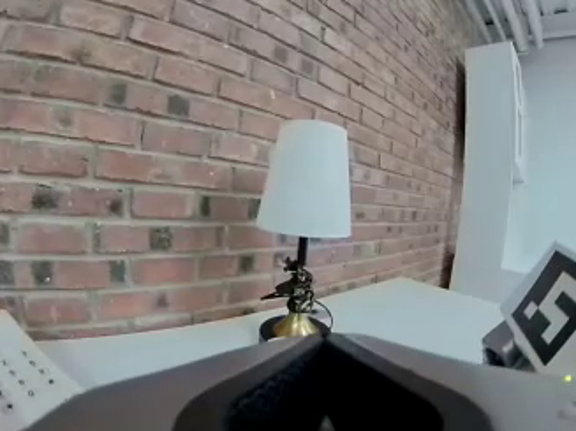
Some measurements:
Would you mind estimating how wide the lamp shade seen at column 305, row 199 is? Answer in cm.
12

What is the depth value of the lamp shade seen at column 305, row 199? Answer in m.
0.38

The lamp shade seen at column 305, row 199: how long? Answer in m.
0.18

